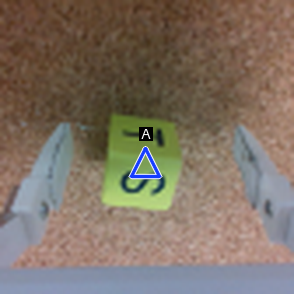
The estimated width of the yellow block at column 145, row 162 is 0.032 meters.
